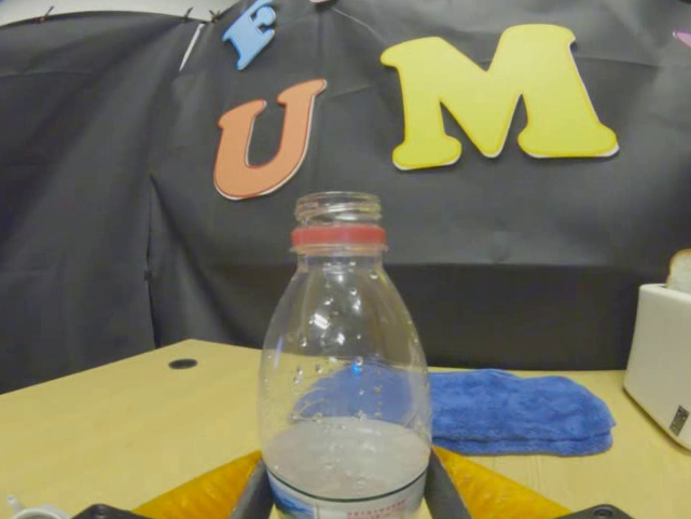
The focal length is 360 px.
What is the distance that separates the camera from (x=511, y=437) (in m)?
0.27

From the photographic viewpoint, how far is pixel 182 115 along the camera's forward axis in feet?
2.65

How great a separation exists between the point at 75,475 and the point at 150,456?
0.297 feet

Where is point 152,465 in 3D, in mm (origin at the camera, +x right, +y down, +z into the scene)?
(-186, 208, 243)

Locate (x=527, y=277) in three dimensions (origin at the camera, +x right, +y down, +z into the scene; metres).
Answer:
(0.270, 0.020, 0.482)

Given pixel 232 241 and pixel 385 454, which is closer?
pixel 385 454

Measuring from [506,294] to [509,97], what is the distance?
1.173 ft

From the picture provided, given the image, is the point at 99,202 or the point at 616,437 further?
the point at 99,202

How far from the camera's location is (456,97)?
1.694ft

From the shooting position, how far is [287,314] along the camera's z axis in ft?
0.37

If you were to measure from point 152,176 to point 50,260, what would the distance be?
44.9 cm

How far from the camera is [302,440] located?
0.10 m

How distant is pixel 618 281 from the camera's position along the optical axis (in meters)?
0.41

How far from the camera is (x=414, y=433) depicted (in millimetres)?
103

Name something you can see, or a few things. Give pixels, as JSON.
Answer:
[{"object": "folded blue towel", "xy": [513, 411]}, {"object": "clear water bottle", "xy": [346, 422]}]

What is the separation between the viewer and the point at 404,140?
56.6 centimetres

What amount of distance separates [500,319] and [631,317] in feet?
0.71
